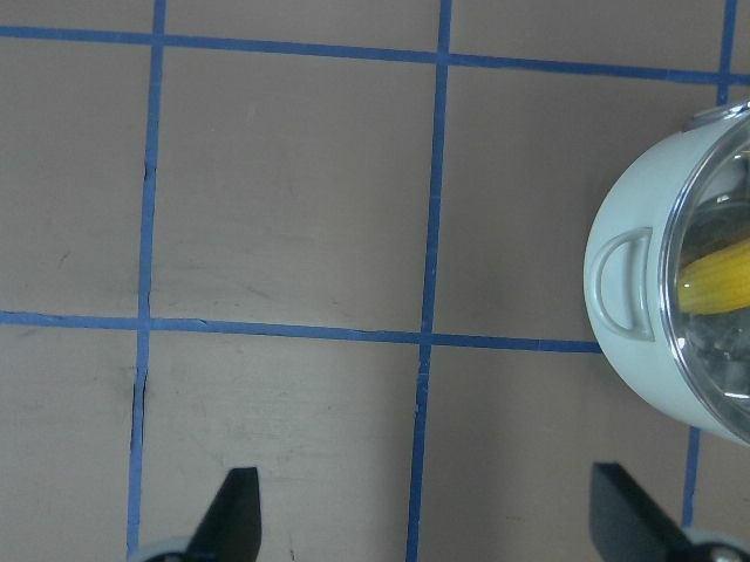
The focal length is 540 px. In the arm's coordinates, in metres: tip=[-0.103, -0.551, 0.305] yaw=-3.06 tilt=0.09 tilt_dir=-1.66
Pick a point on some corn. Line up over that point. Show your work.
Corn: at (715, 283)
Going straight down, the gripper lands at: (388, 345)
Offset right in the image ≈ 0.233 m
Offset up in the image ≈ 0.051 m
Image right, in the arm's axes = (cos(yaw), sin(yaw)) = (cos(-3.06), sin(-3.06)) = (-0.997, -0.082)
Image up, in the arm's axes = (-sin(yaw), cos(yaw)) = (0.082, -0.997)
Move = offset right × image right + offset up × image up = 0.233 × (-0.997, -0.082) + 0.051 × (0.082, -0.997) = (-0.228, -0.070) m
New position = tip + move = (-0.103, -0.551) + (-0.228, -0.070) = (-0.331, -0.621) m
Length of the move = √((-0.228)² + (-0.070)²) = 0.239 m
Lined up before moving (within 0.02 m)? 0.239 ≥ 0.02, so no
